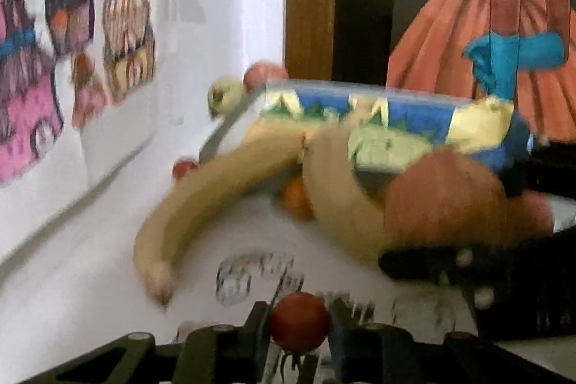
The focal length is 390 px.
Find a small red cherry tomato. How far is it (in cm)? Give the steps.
Position in the image: (299, 320)
Endpoints: (279, 302), (321, 344)
Apparent span = sqrt((321 - 279)**2 + (344 - 302)**2) = 59 px
Actual span ~ 2.4 cm
Depth = focal length * actual span / apparent span = 390 * 2.4 / 59 = 15.9 cm
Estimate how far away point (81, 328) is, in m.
0.199
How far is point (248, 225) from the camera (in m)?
0.296
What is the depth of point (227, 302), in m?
0.228
